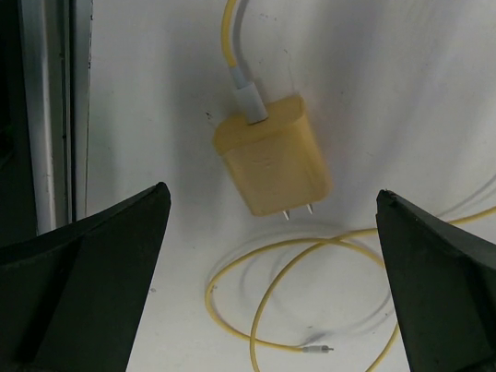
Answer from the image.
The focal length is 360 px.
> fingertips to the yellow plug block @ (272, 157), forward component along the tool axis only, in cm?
About 1.3 cm
